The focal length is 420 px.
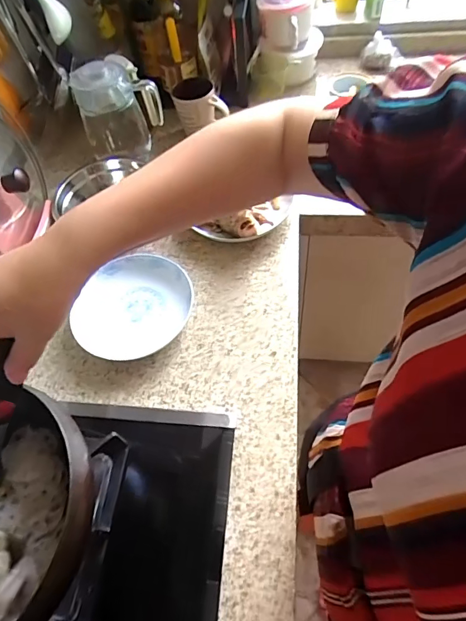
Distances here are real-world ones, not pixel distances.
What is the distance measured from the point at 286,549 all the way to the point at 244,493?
78mm

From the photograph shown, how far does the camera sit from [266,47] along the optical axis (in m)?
0.968

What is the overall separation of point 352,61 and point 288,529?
1100mm

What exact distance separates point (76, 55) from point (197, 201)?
0.712 meters

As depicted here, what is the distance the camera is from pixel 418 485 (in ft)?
0.739

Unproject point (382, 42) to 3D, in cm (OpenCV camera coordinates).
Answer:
(38.8, -70.0, 105.8)

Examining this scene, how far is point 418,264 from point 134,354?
52.6 cm

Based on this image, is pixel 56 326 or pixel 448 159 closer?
pixel 448 159

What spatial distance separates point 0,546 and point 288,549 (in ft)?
1.041

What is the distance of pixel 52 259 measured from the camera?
11.25 inches

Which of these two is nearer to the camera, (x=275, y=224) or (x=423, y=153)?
(x=423, y=153)

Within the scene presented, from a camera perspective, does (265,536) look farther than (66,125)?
No

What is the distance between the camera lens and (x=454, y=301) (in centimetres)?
22.1

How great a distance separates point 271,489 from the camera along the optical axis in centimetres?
56.8

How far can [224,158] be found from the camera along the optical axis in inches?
12.75

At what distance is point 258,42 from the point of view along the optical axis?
3.141ft

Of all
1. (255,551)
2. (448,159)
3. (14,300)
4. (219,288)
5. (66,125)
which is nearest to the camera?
(448,159)

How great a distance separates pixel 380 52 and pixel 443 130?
1.053 metres

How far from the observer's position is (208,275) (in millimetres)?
749

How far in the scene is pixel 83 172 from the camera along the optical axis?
0.749m

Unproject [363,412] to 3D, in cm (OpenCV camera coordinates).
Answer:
(11.1, 8.6, 37.2)

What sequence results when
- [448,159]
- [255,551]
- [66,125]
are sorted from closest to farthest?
1. [448,159]
2. [255,551]
3. [66,125]

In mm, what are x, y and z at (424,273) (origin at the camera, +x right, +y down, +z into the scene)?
(104, -21, 232)
